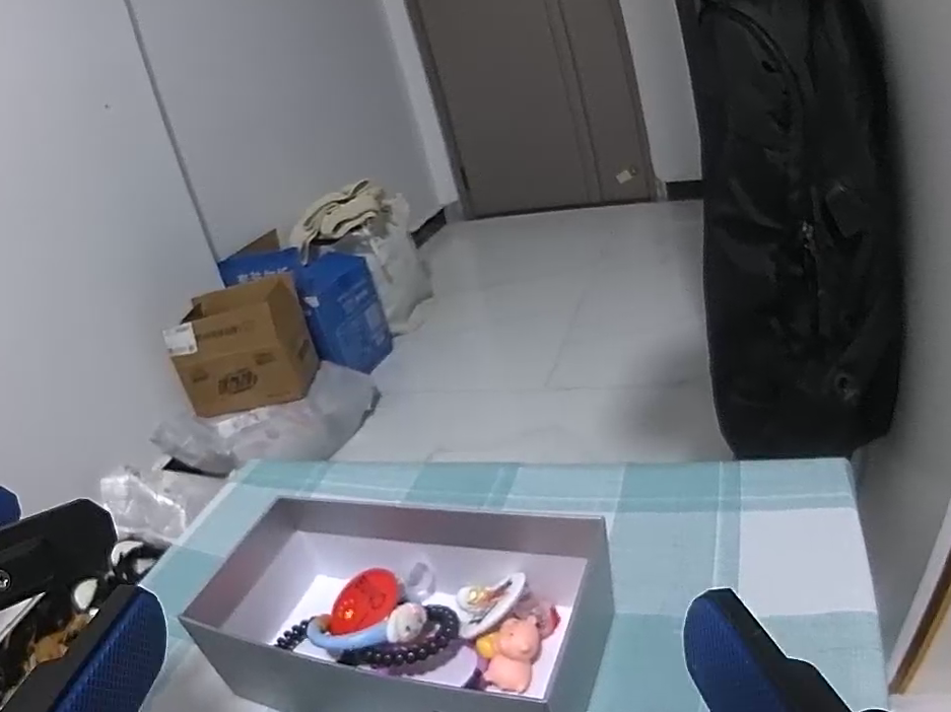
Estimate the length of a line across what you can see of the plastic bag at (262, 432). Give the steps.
Real size ≈ 45.6 cm
Edge pixels: (181, 462), (377, 391)
Size in the image = √((377 − 181)² + (462 − 391)²) = 208 px
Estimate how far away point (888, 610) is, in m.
0.399
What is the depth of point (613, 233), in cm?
208.0
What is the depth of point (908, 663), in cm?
37.2
